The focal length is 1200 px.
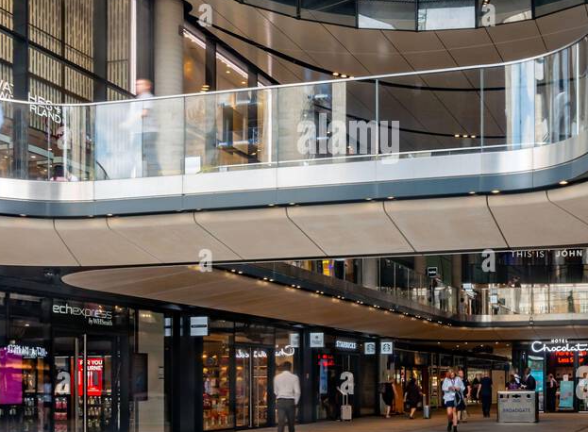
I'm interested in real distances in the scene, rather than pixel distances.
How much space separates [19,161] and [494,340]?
112ft

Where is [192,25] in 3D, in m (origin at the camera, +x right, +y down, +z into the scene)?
(-2.33, -4.35, 27.40)

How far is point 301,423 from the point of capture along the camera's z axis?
120ft

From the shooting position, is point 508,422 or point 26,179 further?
point 508,422

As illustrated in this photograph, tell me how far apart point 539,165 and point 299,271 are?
11792 mm

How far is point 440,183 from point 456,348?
4066 cm

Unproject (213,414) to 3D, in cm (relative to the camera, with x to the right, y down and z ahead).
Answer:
(-198, 491, 2989)

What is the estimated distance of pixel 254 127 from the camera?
16.8 meters

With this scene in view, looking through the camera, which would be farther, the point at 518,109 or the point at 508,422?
the point at 508,422

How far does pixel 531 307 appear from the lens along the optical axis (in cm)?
4550

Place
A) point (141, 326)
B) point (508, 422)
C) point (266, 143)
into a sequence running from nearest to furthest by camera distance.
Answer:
point (266, 143) < point (141, 326) < point (508, 422)

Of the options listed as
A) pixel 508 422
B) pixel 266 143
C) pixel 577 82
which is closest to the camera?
pixel 577 82

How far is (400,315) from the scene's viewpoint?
36050 mm

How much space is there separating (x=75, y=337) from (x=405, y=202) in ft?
32.6

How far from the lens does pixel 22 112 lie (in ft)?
57.6

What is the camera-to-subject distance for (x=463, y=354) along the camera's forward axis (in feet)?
197

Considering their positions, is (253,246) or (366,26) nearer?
(253,246)

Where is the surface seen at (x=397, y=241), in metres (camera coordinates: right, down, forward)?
(1.53, 0.38, 17.58)

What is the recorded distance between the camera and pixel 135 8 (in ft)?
83.3

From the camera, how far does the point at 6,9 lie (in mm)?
21206

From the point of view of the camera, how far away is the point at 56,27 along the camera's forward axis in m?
23.0

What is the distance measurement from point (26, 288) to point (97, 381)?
357 cm

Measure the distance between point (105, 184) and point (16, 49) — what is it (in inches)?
204
